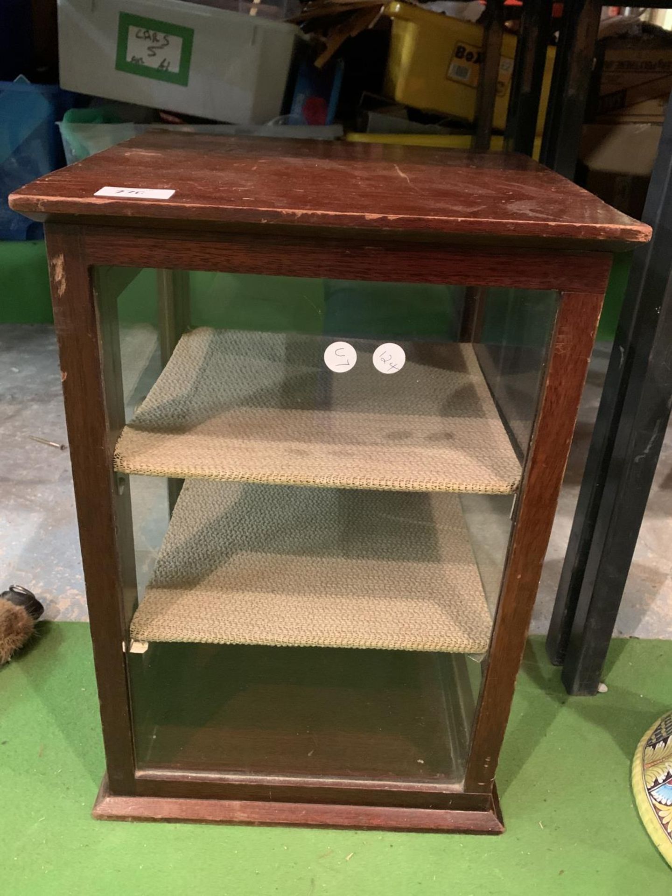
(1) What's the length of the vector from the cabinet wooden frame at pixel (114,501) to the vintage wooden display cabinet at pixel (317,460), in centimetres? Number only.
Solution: 15.8
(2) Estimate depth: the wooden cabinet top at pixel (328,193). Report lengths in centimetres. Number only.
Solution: 79.7
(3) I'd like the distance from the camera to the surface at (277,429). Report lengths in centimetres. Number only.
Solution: 91.4
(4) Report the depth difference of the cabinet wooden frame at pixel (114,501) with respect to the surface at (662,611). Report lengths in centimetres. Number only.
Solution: -42.5
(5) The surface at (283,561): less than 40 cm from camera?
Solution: nope
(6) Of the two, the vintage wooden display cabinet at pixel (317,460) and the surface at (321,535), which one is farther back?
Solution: surface at (321,535)
